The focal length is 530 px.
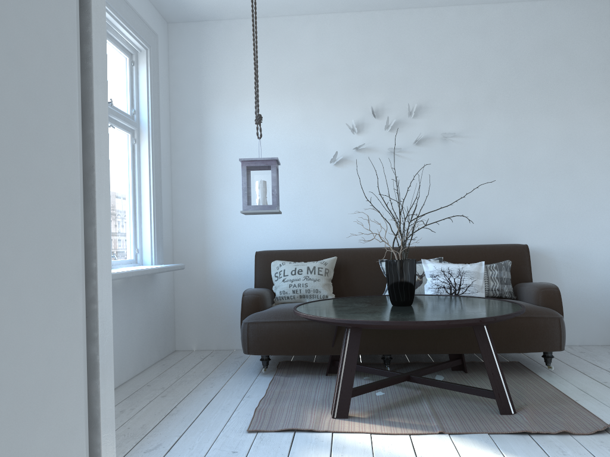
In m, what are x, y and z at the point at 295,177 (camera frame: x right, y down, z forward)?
(-0.08, -0.52, 4.44)

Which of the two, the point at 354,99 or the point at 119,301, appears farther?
the point at 354,99

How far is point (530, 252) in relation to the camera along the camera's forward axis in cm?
428

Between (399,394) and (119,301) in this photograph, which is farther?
(119,301)

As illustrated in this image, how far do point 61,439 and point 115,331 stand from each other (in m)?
2.92

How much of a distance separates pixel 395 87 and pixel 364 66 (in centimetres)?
31

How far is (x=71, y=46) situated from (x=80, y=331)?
353mm

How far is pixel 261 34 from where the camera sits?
4477 mm

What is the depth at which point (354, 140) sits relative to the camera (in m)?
4.41

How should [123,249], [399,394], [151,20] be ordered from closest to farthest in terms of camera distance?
[399,394]
[123,249]
[151,20]

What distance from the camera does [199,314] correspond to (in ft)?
14.7

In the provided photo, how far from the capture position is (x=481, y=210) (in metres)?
4.32

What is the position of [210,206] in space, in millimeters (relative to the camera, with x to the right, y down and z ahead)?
(-804, -268, 4495)

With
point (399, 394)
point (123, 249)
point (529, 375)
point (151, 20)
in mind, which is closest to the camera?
point (399, 394)

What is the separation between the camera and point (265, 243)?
14.6 ft

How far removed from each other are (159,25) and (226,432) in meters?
3.35

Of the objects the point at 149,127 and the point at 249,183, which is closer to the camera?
the point at 249,183

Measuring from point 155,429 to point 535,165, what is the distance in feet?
11.4

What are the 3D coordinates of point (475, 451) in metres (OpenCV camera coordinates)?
(0.70, 0.88, 2.17)

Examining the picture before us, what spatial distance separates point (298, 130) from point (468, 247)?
1.68 m

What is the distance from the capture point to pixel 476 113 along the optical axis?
433 cm

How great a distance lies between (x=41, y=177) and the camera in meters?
0.58

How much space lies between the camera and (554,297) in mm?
3494
